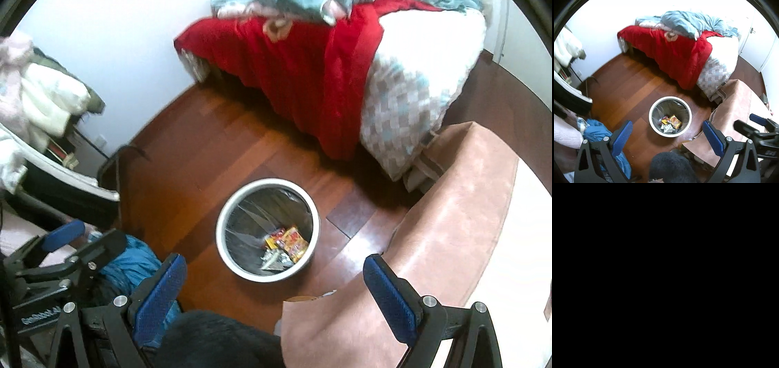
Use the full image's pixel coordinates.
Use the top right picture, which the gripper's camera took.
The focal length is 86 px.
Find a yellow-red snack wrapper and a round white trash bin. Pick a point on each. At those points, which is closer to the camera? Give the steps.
Yellow-red snack wrapper: at (675, 122), depth ≈ 60.7 cm
Round white trash bin: at (652, 111), depth ≈ 49.5 cm
Compare the depths: 49.5 < 60.7
Closer: round white trash bin
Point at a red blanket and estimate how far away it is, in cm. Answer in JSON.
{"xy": [673, 53], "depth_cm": 65.4}
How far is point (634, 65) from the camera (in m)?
1.106
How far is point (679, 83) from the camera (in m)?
0.831
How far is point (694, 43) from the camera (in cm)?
51.8
